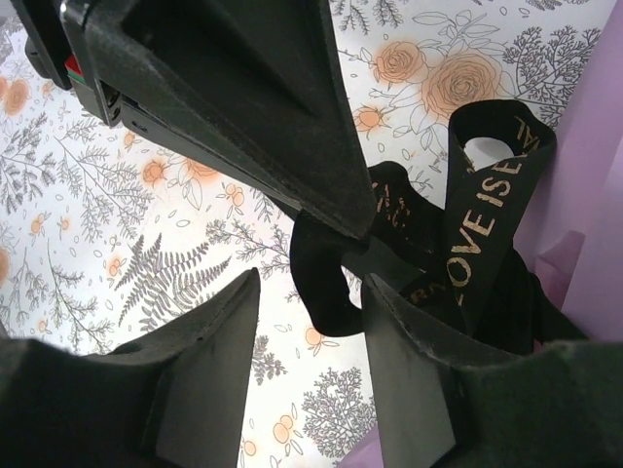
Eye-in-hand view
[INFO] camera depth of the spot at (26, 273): 34.9 centimetres
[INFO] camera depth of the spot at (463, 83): 21.3 centimetres
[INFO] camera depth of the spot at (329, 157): 10.7 centimetres
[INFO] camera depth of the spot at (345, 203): 10.9 centimetres
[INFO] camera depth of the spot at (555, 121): 19.1 centimetres
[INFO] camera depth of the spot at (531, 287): 13.1 centimetres
